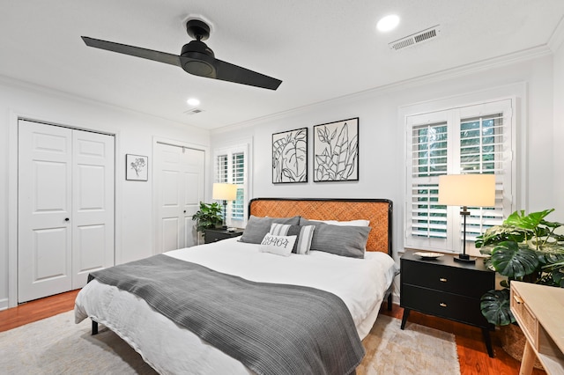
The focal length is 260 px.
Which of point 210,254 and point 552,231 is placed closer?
point 552,231

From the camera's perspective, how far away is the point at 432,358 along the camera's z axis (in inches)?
78.3

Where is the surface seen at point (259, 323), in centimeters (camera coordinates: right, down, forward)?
(-11, 68, 129)

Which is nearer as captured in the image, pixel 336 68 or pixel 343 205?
pixel 336 68

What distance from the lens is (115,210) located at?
3.83m

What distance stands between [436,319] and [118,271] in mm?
3055

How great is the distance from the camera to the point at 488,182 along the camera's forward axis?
7.14ft

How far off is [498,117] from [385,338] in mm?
2315

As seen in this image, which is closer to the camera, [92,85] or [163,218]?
[92,85]

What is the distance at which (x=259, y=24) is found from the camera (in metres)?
1.95

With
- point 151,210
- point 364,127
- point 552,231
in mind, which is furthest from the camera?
point 151,210

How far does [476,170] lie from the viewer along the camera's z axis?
252 centimetres

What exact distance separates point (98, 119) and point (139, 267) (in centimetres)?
255

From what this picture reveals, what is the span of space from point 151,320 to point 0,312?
8.61 ft

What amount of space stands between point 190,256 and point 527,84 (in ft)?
11.8

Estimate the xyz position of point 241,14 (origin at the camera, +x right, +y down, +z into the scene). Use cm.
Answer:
(-29, -124, 185)

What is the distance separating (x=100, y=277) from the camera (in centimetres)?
214

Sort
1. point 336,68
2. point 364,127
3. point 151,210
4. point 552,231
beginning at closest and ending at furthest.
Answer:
1. point 552,231
2. point 336,68
3. point 364,127
4. point 151,210

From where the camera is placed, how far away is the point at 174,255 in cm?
271

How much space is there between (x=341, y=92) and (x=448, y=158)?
4.76 ft

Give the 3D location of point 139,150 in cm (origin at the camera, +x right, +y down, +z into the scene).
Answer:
(-226, -58, 411)

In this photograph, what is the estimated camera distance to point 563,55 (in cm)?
204

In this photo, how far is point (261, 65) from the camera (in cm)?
256
